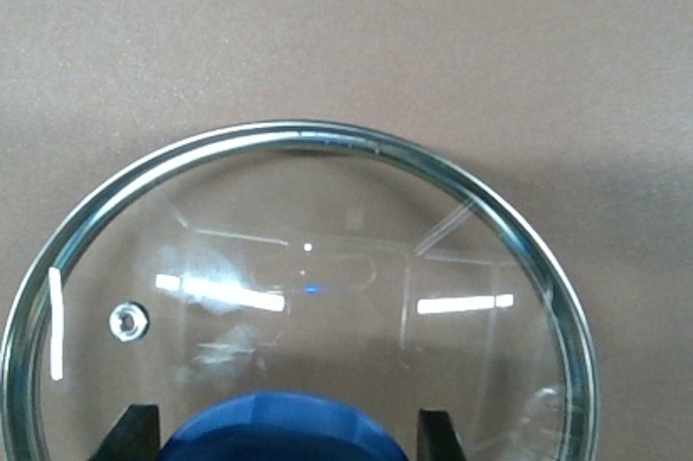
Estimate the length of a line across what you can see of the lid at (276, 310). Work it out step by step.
Real size ≈ 16.8 cm
Endpoints: (21, 291), (588, 334)
Size in pixels = √((588 - 21)² + (334 - 291)²) = 569 px
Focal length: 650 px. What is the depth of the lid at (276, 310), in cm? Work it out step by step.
Distance from the camera = focal length × real size / size in pixels = 650 × 16.8 / 569 = 19.2 cm
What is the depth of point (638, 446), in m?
0.214
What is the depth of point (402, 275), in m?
0.199
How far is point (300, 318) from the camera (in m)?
0.202
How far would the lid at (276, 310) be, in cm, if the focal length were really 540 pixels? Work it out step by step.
Distance from the camera = focal length × real size / size in pixels = 540 × 16.8 / 569 = 15.9 cm
